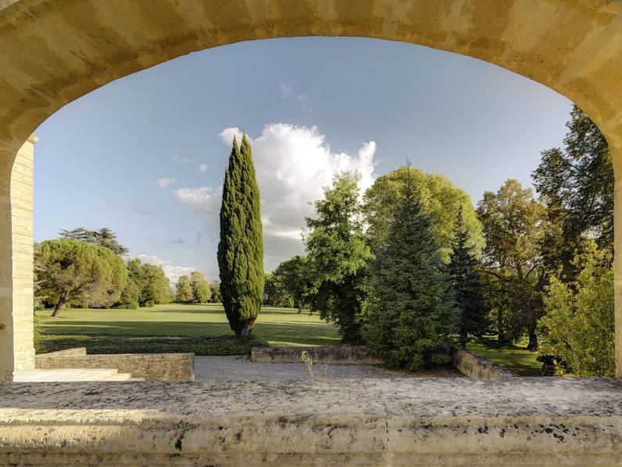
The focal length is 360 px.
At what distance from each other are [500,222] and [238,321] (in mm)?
14129

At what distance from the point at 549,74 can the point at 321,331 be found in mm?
23519

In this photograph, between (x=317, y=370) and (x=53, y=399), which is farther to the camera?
(x=317, y=370)

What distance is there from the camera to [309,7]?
4.47 feet

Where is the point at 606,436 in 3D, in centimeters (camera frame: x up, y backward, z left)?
(-62, -106, -90)

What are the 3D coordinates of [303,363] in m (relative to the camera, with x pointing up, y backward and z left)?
(-4.37, -11.94, 0.23)

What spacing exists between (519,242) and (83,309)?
43.2m

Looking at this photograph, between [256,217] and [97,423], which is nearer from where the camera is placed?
[97,423]

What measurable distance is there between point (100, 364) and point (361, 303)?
377 inches

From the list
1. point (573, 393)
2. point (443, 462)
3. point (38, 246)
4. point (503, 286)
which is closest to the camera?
point (443, 462)

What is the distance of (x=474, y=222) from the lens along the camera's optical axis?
1850cm

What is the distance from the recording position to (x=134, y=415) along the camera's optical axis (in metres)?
1.15

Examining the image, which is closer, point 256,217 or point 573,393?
point 573,393

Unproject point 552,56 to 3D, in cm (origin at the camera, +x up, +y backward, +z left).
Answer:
(68, -137, -93)

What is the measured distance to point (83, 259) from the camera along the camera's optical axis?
30151 millimetres

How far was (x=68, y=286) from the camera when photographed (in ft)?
99.3

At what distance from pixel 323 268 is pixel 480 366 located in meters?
7.72

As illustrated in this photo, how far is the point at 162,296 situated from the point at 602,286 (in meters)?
57.6

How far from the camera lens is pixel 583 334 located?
647cm

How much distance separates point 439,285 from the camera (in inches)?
458

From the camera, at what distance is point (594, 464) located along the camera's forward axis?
107 centimetres

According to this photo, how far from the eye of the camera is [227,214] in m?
17.4

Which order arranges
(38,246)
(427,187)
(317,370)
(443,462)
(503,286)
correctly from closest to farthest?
(443,462) < (317,370) < (503,286) < (427,187) < (38,246)
